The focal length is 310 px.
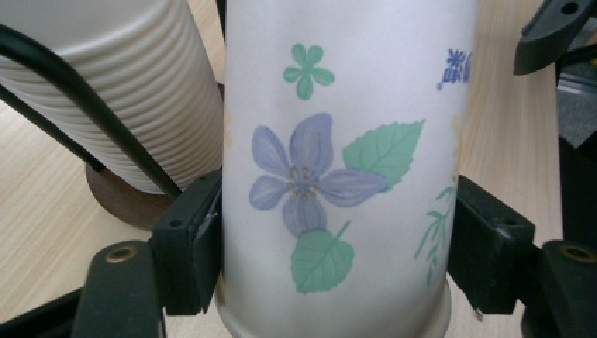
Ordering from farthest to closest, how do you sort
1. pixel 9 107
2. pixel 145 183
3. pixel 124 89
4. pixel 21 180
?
pixel 9 107, pixel 21 180, pixel 145 183, pixel 124 89

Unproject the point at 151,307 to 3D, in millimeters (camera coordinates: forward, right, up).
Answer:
(45, -22, -21)

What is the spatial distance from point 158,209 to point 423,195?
0.155 m

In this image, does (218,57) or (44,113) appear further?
(218,57)

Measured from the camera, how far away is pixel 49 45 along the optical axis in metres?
0.084

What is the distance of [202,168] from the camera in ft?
0.551

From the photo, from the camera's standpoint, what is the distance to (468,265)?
66 millimetres

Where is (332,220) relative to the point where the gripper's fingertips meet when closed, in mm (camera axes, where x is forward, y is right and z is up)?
(-62, -4, -1)

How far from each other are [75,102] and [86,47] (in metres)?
0.017

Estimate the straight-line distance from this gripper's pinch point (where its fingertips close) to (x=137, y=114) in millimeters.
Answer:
76

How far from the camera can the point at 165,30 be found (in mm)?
103

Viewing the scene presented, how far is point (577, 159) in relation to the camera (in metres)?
0.269

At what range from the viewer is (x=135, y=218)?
16.8 centimetres

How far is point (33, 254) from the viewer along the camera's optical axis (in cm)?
16.7

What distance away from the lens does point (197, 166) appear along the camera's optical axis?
16.3 cm

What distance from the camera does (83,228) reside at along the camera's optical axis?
6.87 inches

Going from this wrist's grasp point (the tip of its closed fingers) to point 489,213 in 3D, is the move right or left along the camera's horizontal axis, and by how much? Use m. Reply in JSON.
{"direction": "right", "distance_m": 0.029}

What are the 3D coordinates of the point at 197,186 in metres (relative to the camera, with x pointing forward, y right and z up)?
(0.079, -0.026, -0.004)

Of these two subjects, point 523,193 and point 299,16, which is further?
point 523,193

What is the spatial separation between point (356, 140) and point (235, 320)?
1.88 inches

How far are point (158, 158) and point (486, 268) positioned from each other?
0.436 ft

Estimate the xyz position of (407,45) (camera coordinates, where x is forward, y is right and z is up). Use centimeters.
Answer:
(4.6, 1.6, 1.8)

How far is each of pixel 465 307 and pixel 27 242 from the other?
243 mm

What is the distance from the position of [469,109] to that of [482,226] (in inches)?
7.79

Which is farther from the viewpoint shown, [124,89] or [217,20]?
[217,20]

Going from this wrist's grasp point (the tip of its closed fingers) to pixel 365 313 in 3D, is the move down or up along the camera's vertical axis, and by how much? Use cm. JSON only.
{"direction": "down", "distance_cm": 1.8}

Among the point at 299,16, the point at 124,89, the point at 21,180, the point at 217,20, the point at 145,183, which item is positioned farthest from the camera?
the point at 217,20
